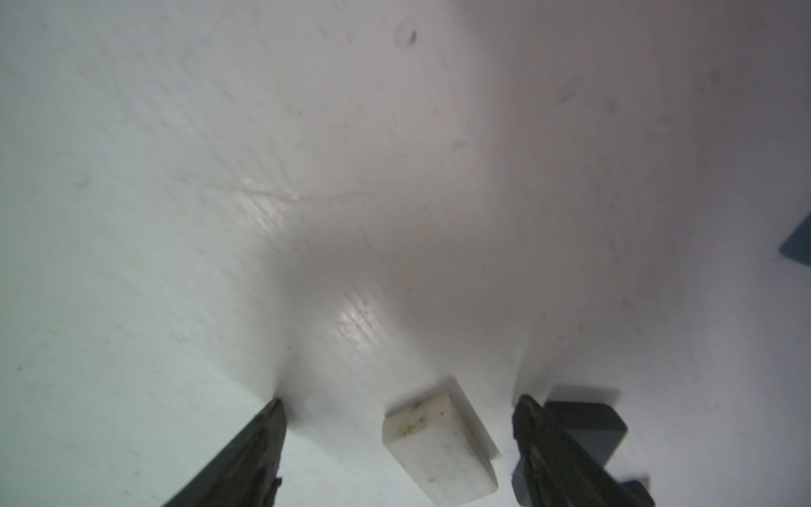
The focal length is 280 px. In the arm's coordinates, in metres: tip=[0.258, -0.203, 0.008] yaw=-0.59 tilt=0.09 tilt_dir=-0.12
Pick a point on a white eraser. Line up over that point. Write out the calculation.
White eraser: pixel (439, 447)
Where the gripper would land: (401, 411)
Offset right in the image ≈ 0.011 m
Offset up in the image ≈ -0.008 m
Image right, in the arm's axes = (cos(yaw), sin(yaw)) = (cos(-0.59), sin(-0.59)) = (0.831, -0.556)
Image up, in the arm's axes = (-sin(yaw), cos(yaw)) = (0.556, 0.831)
Move = offset right * image right + offset up * image up = 0.011 * (0.831, -0.556) + (-0.008) * (0.556, 0.831) = (0.005, -0.013) m
Goal = tip + move = (0.258, -0.203) + (0.005, -0.013) = (0.263, -0.216) m
Length of the move = sqrt(0.005^2 + (-0.013)^2) = 0.014 m
Lined up to begin with (within 0.02 m)? 0.014 < 0.02, so yes
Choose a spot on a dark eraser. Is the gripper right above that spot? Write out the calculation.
Dark eraser: pixel (589, 426)
Where the gripper would land: (401, 411)
Offset right in the image ≈ 0.061 m
Offset up in the image ≈ -0.003 m
Image right, in the arm's axes = (cos(yaw), sin(yaw)) = (cos(-0.59), sin(-0.59)) = (0.831, -0.556)
Image up, in the arm's axes = (-sin(yaw), cos(yaw)) = (0.556, 0.831)
Move = offset right * image right + offset up * image up = 0.061 * (0.831, -0.556) + (-0.003) * (0.556, 0.831) = (0.049, -0.036) m
Goal = tip + move = (0.258, -0.203) + (0.049, -0.036) = (0.307, -0.239) m
Length of the move = sqrt(0.049^2 + (-0.036)^2) = 0.061 m
Lined up (within 0.02 m)? 0.061 >= 0.02, so no
